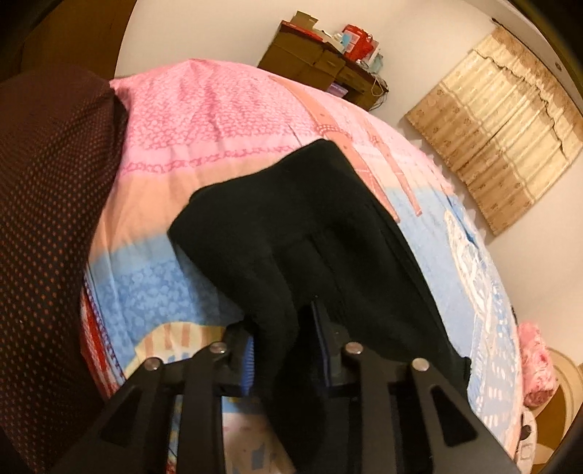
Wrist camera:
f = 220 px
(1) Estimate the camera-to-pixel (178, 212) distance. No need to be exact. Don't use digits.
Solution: Twelve centimetres.
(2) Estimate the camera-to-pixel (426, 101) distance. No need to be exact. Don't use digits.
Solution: One hundred fifty-one centimetres.
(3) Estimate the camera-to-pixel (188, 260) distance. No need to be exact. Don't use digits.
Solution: Eleven centimetres.
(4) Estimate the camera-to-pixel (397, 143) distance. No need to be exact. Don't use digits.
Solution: Thirty-eight centimetres.
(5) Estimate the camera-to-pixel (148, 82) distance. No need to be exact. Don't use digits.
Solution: Fifteen centimetres.
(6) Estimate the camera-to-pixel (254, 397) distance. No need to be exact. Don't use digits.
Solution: Nine centimetres.
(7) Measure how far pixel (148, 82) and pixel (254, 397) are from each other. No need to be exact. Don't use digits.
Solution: Twenty-eight centimetres.
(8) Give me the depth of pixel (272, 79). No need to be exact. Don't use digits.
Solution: Twenty-five centimetres.
